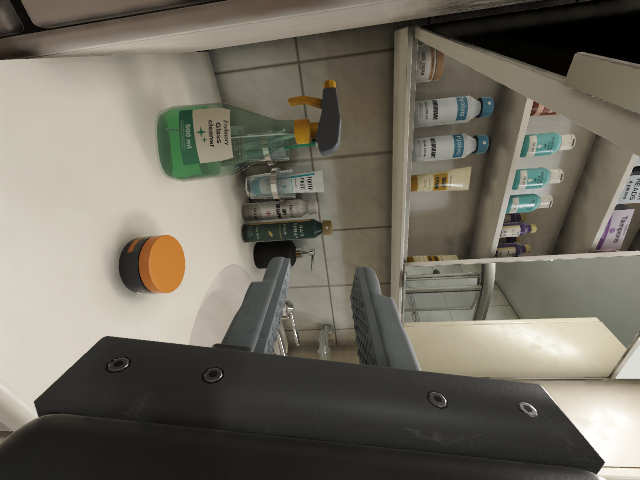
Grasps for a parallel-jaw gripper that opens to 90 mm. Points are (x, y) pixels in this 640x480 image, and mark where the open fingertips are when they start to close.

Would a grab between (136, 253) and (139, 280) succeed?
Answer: No

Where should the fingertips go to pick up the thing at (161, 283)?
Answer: [[144, 229], [146, 301]]

